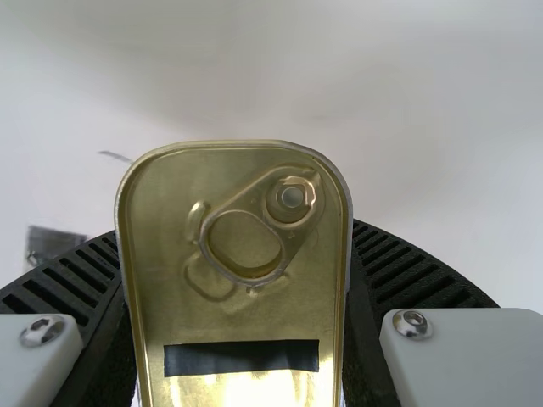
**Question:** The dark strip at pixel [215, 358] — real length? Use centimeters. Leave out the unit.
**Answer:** 3.8

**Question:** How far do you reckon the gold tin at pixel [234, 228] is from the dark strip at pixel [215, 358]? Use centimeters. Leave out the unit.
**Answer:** 3.4

